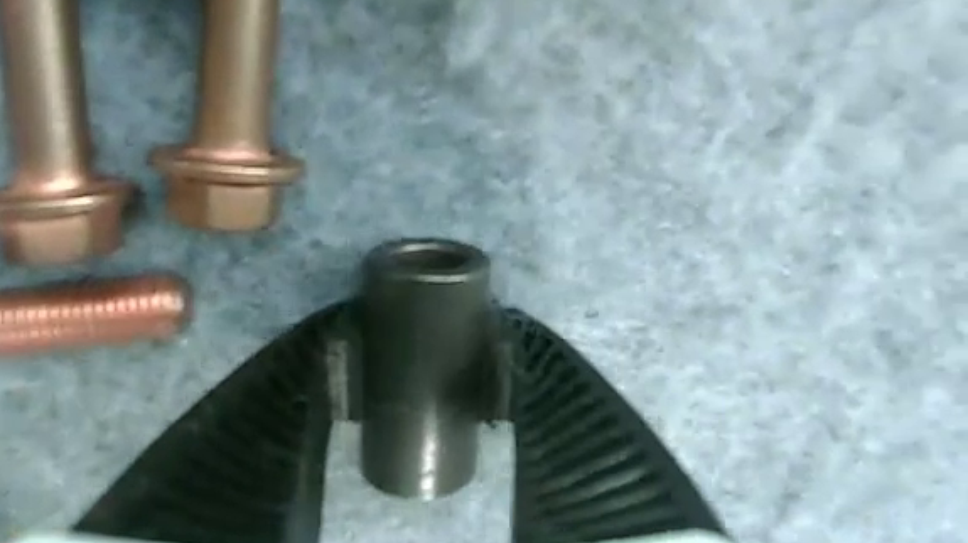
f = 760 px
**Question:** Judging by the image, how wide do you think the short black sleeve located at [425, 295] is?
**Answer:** 0.025 m

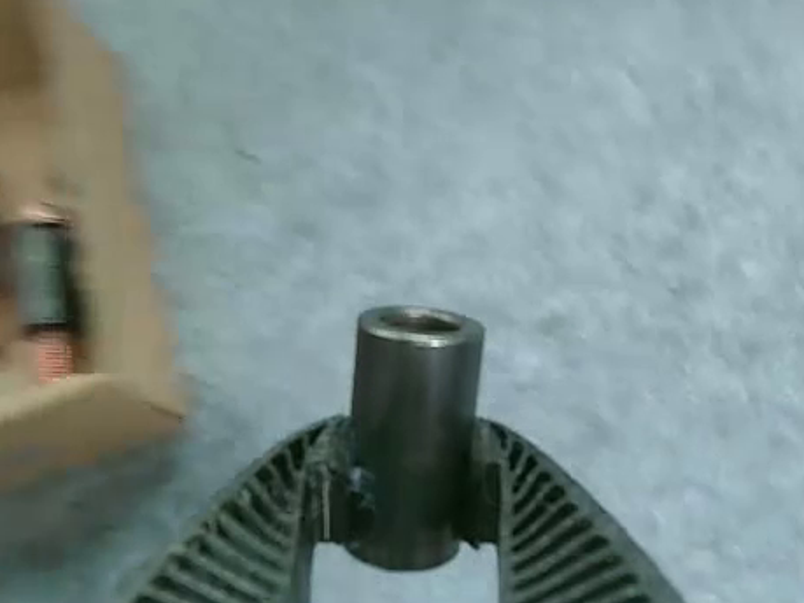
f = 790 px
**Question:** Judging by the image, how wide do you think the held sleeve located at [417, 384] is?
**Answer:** 0.018 m

